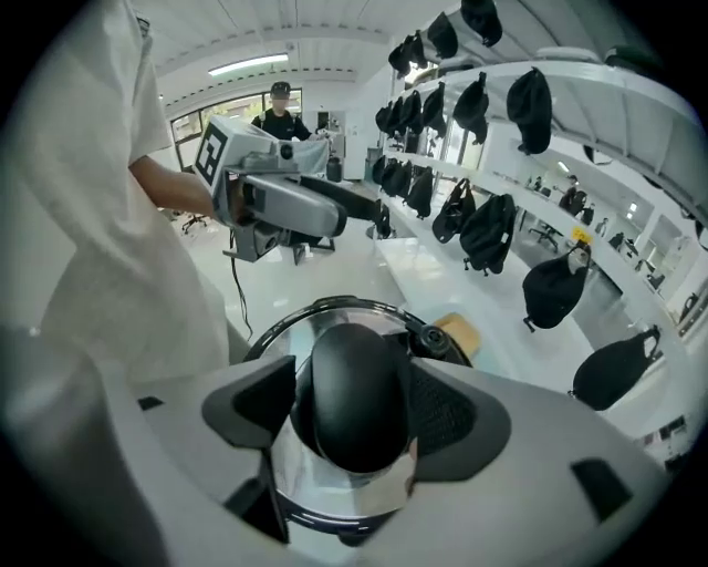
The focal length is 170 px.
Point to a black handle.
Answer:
(354, 382)

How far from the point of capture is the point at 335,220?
0.353ft

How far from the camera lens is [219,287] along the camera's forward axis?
1.41m

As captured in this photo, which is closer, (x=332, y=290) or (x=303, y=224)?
(x=303, y=224)

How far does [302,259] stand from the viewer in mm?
1741

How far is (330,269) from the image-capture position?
164.7cm

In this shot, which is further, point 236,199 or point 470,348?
point 470,348

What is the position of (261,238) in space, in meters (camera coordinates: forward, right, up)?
(0.165, -0.098, 0.043)

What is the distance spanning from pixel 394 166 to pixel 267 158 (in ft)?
3.65

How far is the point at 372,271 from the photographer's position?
65.09 inches

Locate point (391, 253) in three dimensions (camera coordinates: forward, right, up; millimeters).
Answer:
(1519, 360, 235)

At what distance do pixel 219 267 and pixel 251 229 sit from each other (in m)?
2.05

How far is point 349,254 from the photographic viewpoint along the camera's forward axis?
73.08 inches

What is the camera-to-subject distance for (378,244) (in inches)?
63.61

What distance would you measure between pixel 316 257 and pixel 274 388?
177.4 centimetres

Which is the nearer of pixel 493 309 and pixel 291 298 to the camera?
pixel 493 309

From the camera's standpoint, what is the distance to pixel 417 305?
1071 mm

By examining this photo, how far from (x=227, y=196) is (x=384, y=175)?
3.907ft
